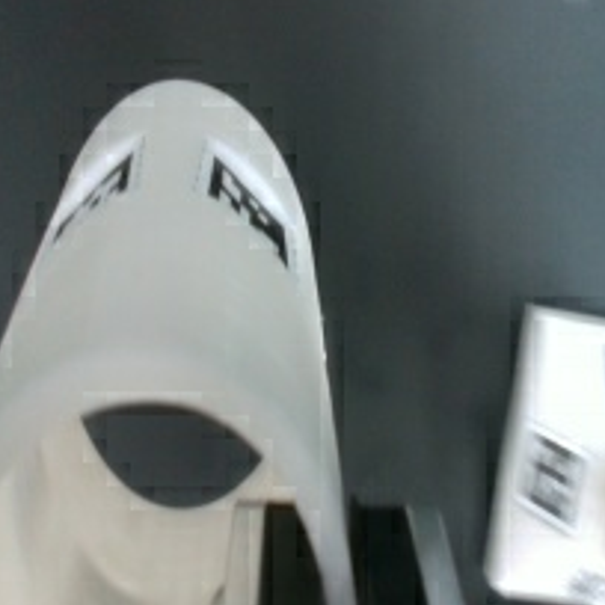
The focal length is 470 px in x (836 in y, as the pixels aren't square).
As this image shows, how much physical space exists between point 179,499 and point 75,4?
0.461 feet

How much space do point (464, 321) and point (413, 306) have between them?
26mm

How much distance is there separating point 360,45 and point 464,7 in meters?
0.048

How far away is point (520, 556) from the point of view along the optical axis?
24.3 centimetres

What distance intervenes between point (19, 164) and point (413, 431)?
20.2 centimetres

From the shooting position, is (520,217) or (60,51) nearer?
(60,51)

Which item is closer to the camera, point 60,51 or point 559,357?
point 60,51

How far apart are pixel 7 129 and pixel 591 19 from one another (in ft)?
0.878

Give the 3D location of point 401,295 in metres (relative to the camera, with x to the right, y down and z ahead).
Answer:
(0.049, -0.002, 0.231)

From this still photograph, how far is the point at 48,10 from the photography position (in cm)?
20.5

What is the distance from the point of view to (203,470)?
24.0cm

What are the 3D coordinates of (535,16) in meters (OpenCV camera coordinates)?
(0.106, -0.073, 0.213)

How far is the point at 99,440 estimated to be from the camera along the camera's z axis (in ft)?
0.771

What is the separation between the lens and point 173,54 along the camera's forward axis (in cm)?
21.0

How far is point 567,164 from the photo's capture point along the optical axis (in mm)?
225

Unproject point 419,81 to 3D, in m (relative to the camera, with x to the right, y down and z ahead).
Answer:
(0.054, -0.057, 0.216)

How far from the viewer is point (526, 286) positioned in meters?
0.234

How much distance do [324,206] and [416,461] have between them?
0.090m

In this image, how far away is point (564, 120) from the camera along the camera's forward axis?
0.222 metres

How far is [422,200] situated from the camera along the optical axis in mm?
225
